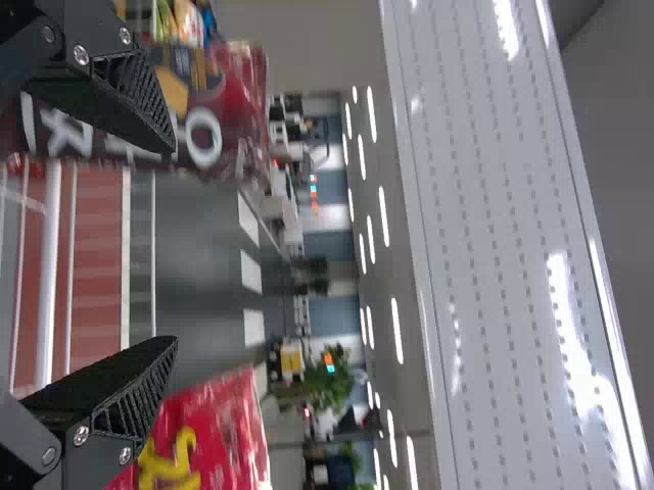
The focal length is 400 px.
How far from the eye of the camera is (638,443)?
349 millimetres

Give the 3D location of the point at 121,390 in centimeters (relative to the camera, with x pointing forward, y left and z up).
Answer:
(12.9, 6.8, -4.8)

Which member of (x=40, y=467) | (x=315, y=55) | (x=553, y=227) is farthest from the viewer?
(x=315, y=55)

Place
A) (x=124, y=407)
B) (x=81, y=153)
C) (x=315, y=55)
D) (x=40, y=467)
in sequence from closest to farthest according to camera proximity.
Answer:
(x=40, y=467) → (x=124, y=407) → (x=81, y=153) → (x=315, y=55)

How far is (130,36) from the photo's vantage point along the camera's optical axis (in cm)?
11.8

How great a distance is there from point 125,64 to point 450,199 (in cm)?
33.1

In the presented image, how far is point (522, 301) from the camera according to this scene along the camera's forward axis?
1.243 ft

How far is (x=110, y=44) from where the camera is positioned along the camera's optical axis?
11.0cm

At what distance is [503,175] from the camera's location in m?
0.405

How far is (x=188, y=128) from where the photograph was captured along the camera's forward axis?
14.06 inches

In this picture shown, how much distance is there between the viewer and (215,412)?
0.308 m

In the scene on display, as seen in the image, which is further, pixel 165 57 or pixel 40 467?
pixel 165 57

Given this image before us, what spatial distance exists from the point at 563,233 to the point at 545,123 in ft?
0.391

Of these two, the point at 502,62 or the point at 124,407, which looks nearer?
the point at 124,407

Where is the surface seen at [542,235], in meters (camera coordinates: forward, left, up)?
(0.394, -0.207, 0.007)

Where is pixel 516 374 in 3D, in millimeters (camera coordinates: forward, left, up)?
(364, -168, -120)

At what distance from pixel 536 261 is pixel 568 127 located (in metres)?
0.152

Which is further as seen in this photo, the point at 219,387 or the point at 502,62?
the point at 502,62

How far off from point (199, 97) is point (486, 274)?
0.315 meters

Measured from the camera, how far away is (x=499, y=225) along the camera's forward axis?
0.394 metres

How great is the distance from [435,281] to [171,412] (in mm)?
249

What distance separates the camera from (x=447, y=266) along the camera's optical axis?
0.382m

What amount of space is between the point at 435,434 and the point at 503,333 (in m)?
0.110
